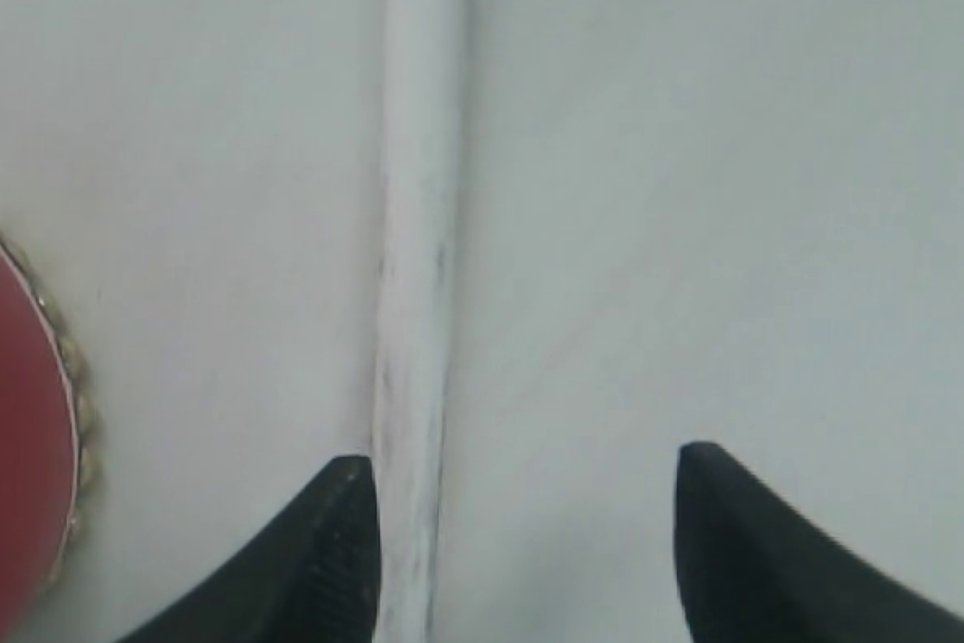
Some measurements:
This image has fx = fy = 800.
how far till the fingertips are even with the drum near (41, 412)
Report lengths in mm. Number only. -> 33
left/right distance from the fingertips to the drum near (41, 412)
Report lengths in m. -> left by 0.09
